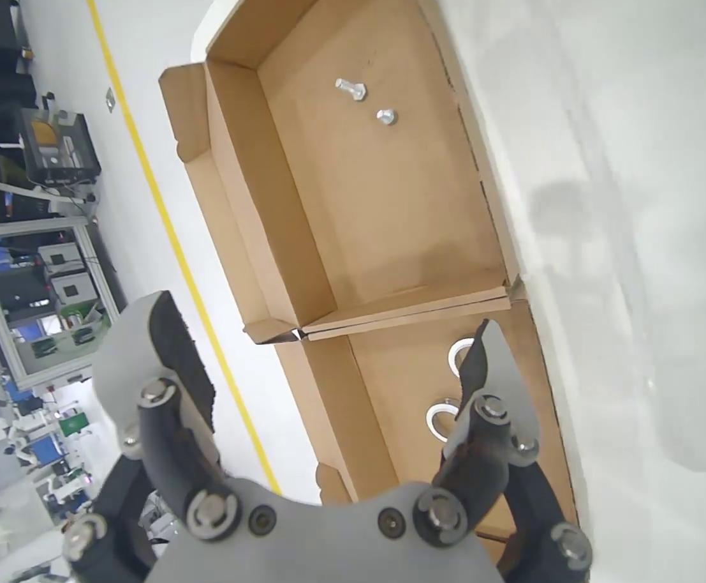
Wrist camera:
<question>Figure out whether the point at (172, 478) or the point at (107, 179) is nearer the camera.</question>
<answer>The point at (172, 478).</answer>
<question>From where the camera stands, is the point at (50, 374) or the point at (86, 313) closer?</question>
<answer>The point at (50, 374).</answer>
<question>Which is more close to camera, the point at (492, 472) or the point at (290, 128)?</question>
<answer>The point at (492, 472).</answer>
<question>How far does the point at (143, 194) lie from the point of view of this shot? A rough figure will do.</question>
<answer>Approx. 1.9 m.</answer>
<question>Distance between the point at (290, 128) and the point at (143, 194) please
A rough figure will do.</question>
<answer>Approx. 2.1 m.</answer>
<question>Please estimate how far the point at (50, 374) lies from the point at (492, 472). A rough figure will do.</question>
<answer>Approx. 3.0 m.</answer>
